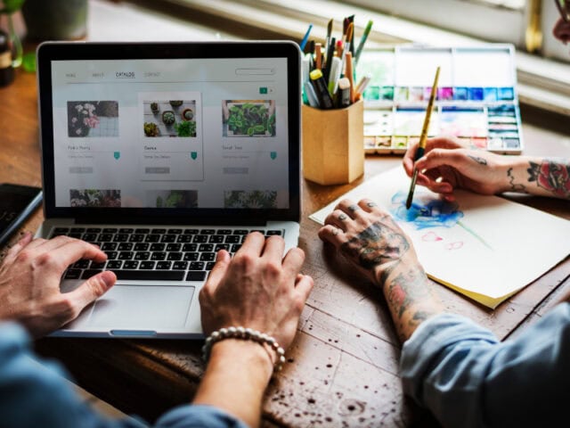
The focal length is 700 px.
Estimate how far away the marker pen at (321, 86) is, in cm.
111.6
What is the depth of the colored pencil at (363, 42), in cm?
123.4
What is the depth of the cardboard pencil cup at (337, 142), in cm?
115.5
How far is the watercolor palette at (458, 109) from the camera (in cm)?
130.5
